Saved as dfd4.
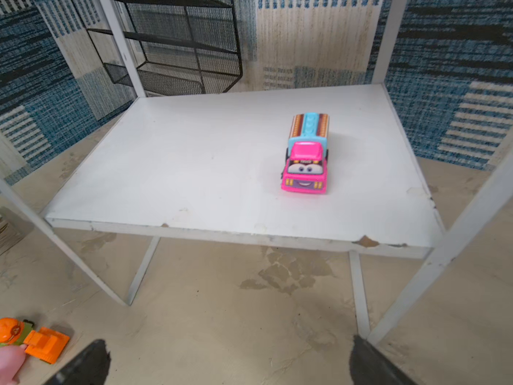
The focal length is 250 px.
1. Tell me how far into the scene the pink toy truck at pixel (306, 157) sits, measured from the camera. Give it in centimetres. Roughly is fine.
Roughly 16 centimetres
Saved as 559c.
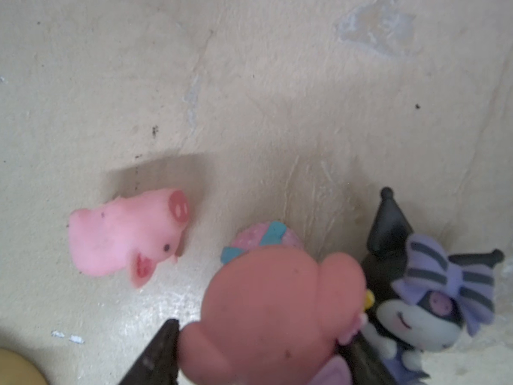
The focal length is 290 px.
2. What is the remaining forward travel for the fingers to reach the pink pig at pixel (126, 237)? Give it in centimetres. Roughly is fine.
Roughly 2 centimetres
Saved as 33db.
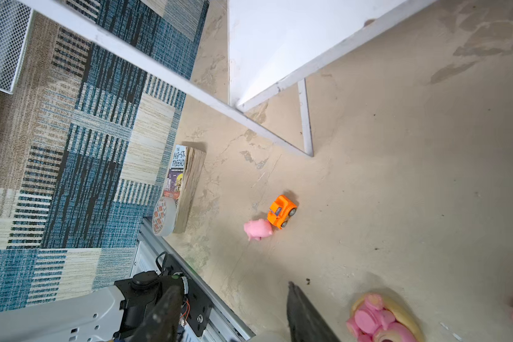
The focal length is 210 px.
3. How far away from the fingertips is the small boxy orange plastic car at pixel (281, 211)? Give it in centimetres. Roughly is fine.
Roughly 22 centimetres
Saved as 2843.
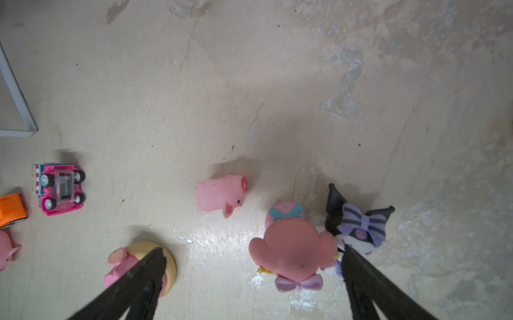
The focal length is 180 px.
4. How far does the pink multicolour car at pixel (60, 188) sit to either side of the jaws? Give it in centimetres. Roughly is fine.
Left: 20 centimetres
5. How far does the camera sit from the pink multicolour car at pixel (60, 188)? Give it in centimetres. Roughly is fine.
Roughly 19 centimetres
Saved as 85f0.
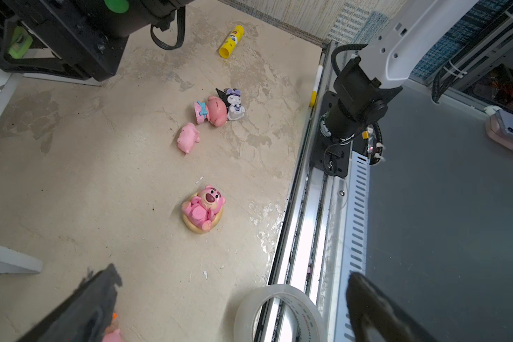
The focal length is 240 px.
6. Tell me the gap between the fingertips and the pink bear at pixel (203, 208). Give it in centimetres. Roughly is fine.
Roughly 23 centimetres
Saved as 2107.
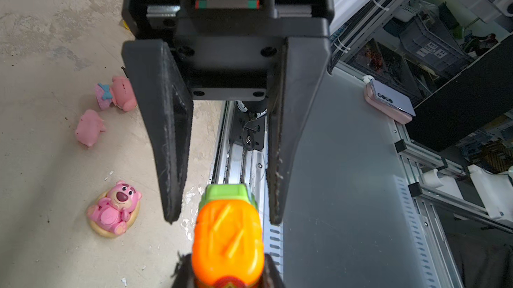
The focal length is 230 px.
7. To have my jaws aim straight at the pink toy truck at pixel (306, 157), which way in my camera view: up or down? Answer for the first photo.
Up
